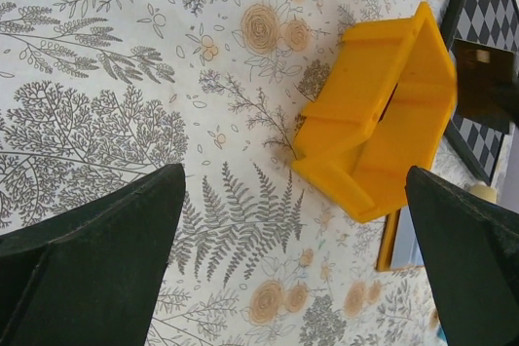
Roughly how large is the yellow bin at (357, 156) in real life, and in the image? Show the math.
Physical size: about 18.7 cm
Edges: (333, 200), (433, 17)
Size in the image = sqrt((433 - 333)^2 + (200 - 17)^2) = 209 px
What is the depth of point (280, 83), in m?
0.33
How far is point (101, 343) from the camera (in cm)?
8.8
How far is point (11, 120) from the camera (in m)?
0.20
